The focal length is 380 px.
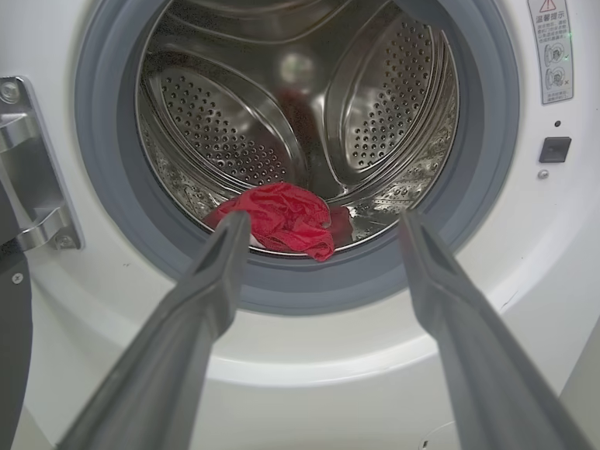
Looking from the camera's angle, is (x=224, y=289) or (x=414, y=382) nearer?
(x=224, y=289)

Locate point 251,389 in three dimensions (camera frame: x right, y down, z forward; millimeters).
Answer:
(-51, 175, 425)

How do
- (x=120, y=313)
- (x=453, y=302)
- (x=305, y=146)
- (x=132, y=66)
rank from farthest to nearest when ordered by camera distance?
(x=305, y=146)
(x=120, y=313)
(x=132, y=66)
(x=453, y=302)

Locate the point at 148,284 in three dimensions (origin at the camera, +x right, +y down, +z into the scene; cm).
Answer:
(-14.0, 5.5, 37.2)

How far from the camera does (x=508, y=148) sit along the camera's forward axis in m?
0.30

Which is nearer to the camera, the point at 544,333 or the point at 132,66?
the point at 132,66

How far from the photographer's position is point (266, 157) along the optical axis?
0.72 m

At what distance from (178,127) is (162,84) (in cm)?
7.7

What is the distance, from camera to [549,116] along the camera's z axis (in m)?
0.28

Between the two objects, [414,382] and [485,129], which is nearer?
[485,129]

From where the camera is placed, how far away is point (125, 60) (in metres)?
0.27

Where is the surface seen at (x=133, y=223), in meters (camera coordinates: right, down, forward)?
(-0.140, -0.001, 0.335)

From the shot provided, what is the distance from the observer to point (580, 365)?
66.9cm

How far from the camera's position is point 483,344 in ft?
0.20

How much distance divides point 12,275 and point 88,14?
0.19 metres

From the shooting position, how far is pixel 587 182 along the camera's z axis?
30.3 centimetres

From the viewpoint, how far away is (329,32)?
0.60 meters

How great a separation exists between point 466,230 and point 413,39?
1.395ft

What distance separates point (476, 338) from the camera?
0.209 ft

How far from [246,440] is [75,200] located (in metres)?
0.34

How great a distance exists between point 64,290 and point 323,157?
473mm

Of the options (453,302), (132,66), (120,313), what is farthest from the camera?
(120,313)

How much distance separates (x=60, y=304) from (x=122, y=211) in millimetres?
108
